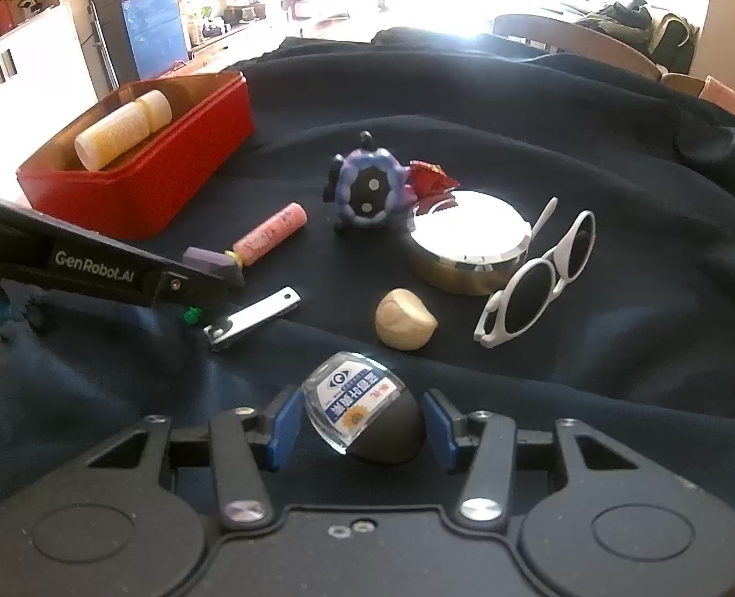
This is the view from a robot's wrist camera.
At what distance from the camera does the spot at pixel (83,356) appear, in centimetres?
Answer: Estimated at 18.8cm.
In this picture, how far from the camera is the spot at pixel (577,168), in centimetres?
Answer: Roughly 27.5cm from the viewpoint.
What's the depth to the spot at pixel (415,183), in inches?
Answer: The depth is 9.9in.
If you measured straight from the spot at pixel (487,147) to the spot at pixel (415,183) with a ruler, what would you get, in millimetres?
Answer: ~92mm
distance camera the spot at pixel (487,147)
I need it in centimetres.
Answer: Roughly 29.6cm.
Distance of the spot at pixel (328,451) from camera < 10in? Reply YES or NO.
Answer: YES
